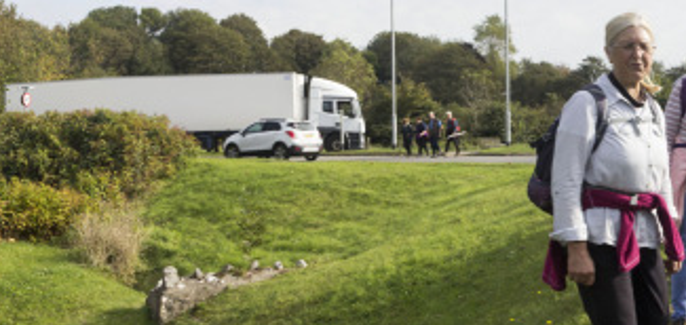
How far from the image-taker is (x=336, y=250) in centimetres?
1765

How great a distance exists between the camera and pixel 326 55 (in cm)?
7209

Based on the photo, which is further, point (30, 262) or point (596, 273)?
point (30, 262)

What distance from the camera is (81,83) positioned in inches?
1589

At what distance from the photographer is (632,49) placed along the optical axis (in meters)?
4.37

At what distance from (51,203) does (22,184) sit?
3.79 ft

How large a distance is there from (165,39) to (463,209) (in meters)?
66.6

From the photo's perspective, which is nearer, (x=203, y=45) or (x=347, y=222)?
(x=347, y=222)

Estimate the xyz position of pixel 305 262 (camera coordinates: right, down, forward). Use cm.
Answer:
(-69, 184, 1682)

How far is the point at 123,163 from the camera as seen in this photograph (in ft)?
79.1

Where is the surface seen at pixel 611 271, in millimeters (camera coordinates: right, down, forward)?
(1251, 507, 4273)

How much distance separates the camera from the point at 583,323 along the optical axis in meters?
7.39

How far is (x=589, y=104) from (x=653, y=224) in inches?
26.1

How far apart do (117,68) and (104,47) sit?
2.77 metres

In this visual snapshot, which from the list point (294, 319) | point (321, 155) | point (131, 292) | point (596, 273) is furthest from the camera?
point (321, 155)

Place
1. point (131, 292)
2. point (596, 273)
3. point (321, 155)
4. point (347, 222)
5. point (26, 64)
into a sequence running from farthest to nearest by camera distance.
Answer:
point (26, 64) → point (321, 155) → point (347, 222) → point (131, 292) → point (596, 273)

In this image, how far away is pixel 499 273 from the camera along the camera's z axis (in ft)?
38.5

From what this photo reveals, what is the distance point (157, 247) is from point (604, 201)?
51.6 feet

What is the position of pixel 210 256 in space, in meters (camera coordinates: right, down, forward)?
(-2.60, 1.85, 18.13)

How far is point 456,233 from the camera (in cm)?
1500

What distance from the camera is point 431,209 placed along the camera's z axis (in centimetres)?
1930

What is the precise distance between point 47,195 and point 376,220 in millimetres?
7844

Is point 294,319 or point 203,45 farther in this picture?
point 203,45
